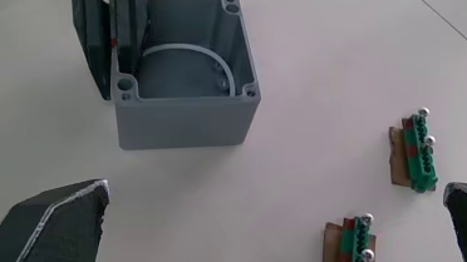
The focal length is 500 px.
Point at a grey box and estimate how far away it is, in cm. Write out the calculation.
Position in the image: (177, 104)
Edges: (111, 73), (253, 66)
Apparent size = sqrt((253 - 111)^2 + (73 - 66)^2) = 142 px
Actual size ≈ 7.1 cm
Depth = focal length * actual size / apparent size = 500 * 7.1 / 142 = 25.0 cm
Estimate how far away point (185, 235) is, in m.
0.246
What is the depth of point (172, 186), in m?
0.258
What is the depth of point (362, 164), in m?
0.286
